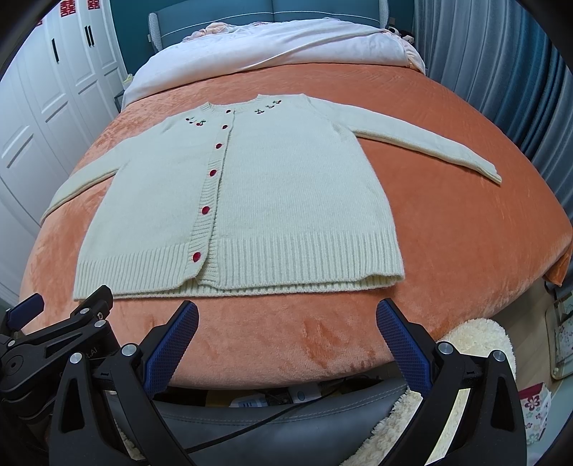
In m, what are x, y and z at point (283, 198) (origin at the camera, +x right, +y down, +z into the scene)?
(-0.006, -0.055, 0.287)

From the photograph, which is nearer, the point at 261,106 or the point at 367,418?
the point at 367,418

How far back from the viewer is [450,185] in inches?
12.72

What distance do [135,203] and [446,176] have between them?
567 millimetres

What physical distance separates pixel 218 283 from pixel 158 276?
80 millimetres

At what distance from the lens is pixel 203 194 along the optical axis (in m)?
0.298

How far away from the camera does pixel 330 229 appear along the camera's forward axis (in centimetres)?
25.3

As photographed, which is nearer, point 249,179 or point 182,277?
point 182,277

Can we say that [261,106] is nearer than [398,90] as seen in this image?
Yes

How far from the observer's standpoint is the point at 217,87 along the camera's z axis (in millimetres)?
644

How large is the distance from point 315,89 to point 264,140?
36.4 centimetres

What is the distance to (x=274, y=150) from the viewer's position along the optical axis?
0.352 meters

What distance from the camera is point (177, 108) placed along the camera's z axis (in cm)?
56.4

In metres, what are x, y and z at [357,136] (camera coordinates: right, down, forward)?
(0.139, -0.208, 0.392)

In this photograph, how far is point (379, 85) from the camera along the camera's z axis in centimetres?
62.9

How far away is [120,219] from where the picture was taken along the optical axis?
0.934ft

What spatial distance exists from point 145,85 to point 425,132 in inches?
45.17
